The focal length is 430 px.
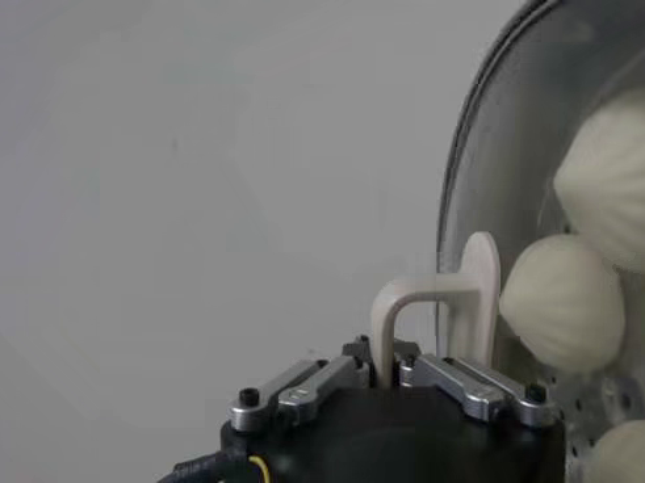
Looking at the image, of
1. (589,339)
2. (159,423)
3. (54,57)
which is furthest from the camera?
(159,423)

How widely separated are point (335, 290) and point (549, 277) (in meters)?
0.274

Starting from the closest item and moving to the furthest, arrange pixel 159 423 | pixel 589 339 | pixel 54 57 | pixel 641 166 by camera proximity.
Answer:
pixel 641 166 < pixel 589 339 < pixel 54 57 < pixel 159 423

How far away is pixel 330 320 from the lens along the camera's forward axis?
0.482 meters

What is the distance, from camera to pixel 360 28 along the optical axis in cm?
44.4

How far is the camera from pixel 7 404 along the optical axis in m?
0.492

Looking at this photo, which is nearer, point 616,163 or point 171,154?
point 616,163

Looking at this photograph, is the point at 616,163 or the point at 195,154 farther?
the point at 195,154

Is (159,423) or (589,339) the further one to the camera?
(159,423)

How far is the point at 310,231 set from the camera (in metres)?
0.468

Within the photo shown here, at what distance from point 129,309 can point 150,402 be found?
0.356 ft

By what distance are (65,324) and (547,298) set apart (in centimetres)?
47.3

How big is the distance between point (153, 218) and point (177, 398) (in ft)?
0.659

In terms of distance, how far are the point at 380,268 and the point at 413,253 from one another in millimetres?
40

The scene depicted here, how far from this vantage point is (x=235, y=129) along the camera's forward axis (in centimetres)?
45.2

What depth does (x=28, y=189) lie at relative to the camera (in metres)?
0.459

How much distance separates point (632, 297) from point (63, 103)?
0.504 m

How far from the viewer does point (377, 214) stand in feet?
1.534

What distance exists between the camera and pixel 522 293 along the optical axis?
256mm

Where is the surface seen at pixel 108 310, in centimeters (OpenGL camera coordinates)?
(-22.7, -7.4, -47.5)

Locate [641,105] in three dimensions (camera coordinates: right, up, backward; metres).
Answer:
(0.121, 0.051, -0.155)

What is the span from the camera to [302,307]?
479mm

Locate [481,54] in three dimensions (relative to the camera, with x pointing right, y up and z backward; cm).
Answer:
(16.9, 19.8, -45.1)
